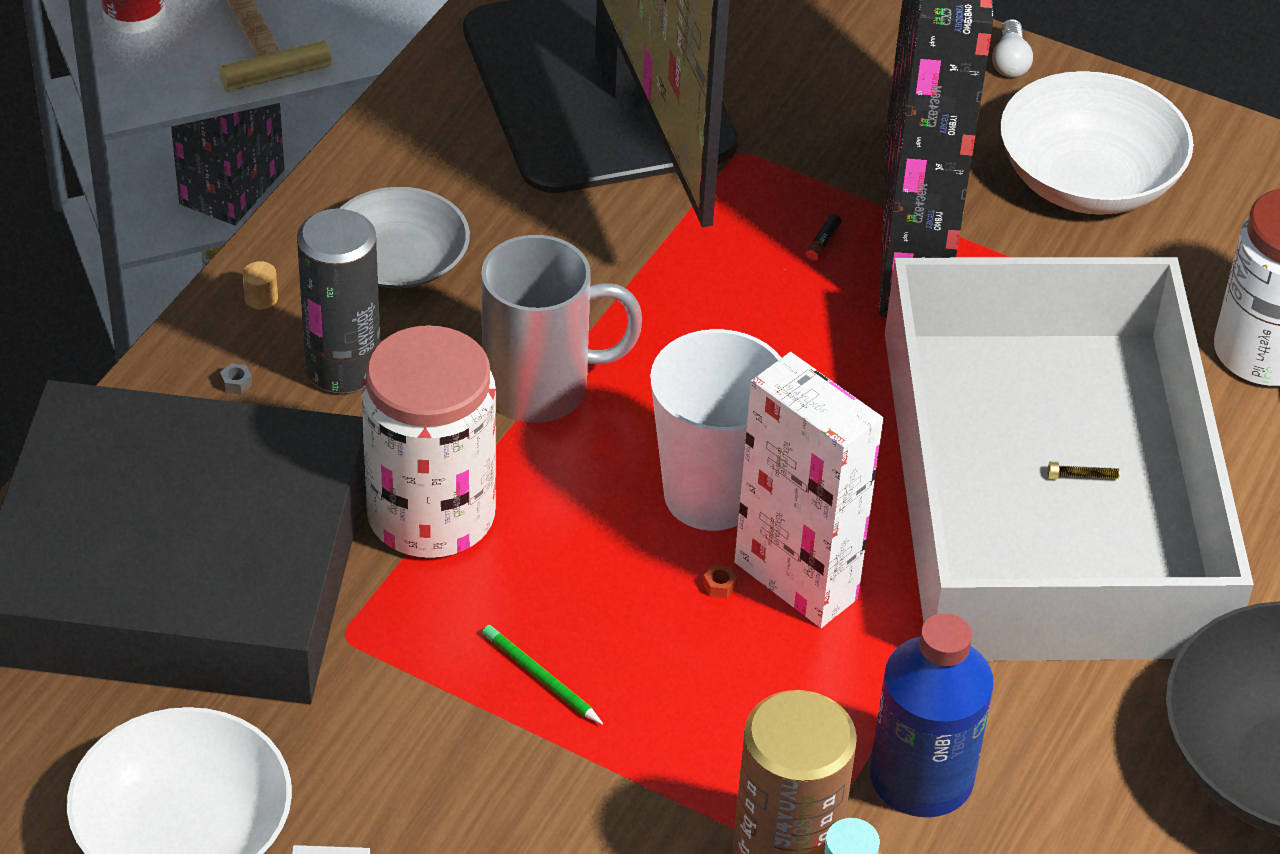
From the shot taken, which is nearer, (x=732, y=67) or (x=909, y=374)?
(x=909, y=374)

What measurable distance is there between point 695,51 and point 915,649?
46.1cm

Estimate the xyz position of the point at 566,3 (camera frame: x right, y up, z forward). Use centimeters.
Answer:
(-5.8, 33.6, 238.1)

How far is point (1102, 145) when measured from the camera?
2296 millimetres

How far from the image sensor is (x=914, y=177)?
6.778 ft

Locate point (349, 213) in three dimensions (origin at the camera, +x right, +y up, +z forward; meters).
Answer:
(-0.196, 0.144, 2.027)

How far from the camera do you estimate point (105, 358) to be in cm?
327.2

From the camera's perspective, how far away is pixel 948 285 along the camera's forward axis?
6.936 feet

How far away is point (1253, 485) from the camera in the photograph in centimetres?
206.9

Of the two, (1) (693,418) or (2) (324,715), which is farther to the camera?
(1) (693,418)

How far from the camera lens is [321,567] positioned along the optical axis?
6.285 ft

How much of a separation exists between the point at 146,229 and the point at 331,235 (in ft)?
3.85

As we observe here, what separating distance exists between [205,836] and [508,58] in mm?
750

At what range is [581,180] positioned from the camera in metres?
2.24

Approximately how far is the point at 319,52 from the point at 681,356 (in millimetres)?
1149

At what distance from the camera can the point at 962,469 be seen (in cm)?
206.5

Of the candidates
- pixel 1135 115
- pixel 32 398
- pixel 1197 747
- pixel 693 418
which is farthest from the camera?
pixel 32 398

